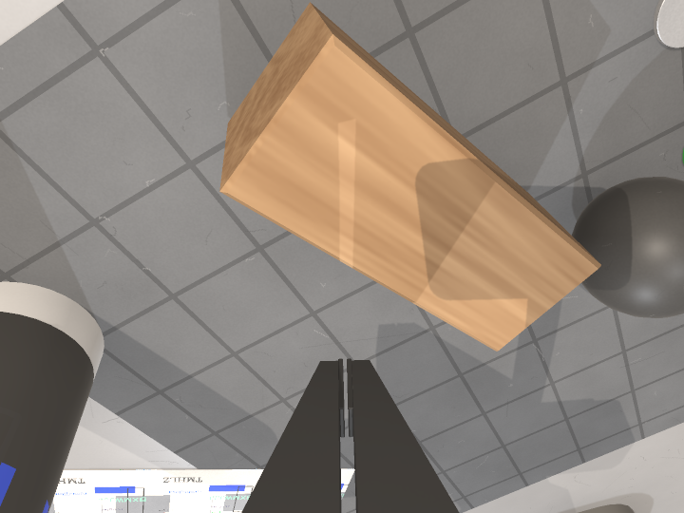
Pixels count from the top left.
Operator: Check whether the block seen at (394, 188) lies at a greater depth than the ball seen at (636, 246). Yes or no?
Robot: No.
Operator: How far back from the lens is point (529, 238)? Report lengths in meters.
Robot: 0.124 meters.
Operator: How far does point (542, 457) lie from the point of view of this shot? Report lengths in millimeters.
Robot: 285 millimeters.
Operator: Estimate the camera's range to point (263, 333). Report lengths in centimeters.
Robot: 19.2 centimeters.
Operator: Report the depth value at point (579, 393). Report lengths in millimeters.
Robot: 252 millimeters.
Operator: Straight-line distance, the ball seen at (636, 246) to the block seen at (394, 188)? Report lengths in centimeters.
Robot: 8.7 centimeters.
